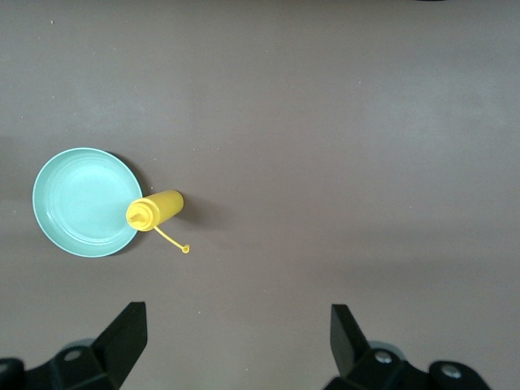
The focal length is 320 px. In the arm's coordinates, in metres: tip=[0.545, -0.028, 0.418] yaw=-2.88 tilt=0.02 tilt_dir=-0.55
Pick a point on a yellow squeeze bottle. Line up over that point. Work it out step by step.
Yellow squeeze bottle: pixel (147, 211)
Where the gripper would land: (257, 205)
Error right in the image ≈ -0.149 m
Error up in the image ≈ 0.013 m
Image right, in the arm's axes = (cos(yaw), sin(yaw)) = (cos(-2.88), sin(-2.88)) = (-0.966, -0.259)
Image up, in the arm's axes = (-sin(yaw), cos(yaw)) = (0.259, -0.966)
Move = error right · image right + error up · image up = -0.149 · (-0.966, -0.259) + 0.013 · (0.259, -0.966) = (0.147, 0.026) m
New position = tip + move = (0.545, -0.028) + (0.147, 0.026) = (0.692, -0.002) m
Distance to move = √(0.147² + 0.026²) = 0.149 m
Lined up to begin with (within 0.02 m)? 0.149 ≥ 0.02, so no
